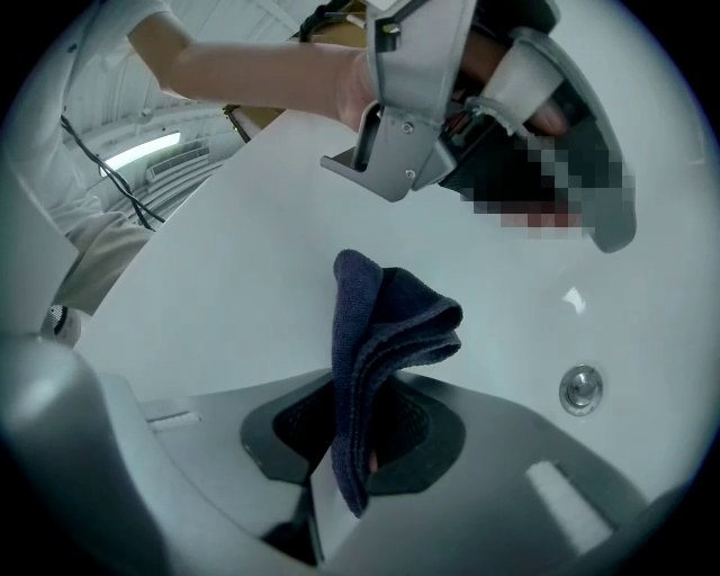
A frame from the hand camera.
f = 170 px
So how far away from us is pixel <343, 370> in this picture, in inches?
About 3.3in from the camera.
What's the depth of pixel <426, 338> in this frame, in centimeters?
Approximately 8.7cm.
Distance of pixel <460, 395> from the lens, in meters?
It's roughly 0.061m from the lens.
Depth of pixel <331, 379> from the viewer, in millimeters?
Estimated at 86mm.
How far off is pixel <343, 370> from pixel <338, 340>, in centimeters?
roughly 1.6cm
